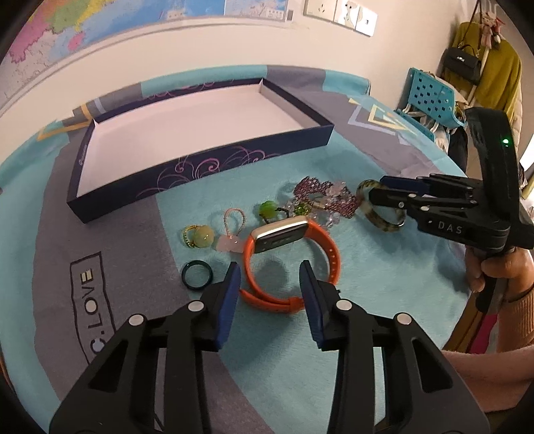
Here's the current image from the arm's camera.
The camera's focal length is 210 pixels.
Input: How wide is the green charm at pixel (x=203, y=237) from the gripper's point of view (centimeters)?
Output: 1.6
Input: How long would a straight line from the dark blue shallow box at pixel (x=93, y=204) to the green charm at pixel (x=203, y=237) be (centimeters)?
Output: 10.9
Input: Along the viewing direction, how far away is the dark blue shallow box (centimeters)?
Output: 13.0
